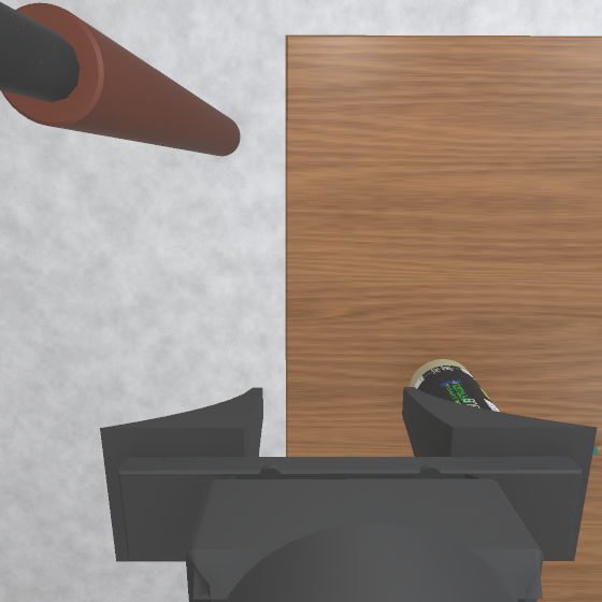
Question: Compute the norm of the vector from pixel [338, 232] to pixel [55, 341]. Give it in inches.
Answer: Close to 42.1 inches.

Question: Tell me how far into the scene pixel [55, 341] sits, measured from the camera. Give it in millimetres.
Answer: 1222 millimetres or so.

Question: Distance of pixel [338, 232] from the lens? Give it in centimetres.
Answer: Depth: 41.7 centimetres.

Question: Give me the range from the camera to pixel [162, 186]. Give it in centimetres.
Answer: Around 110.8 centimetres.

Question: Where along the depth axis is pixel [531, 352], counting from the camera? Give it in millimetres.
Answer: I'd estimate 443 millimetres.

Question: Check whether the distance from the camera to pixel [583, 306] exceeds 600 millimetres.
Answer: No

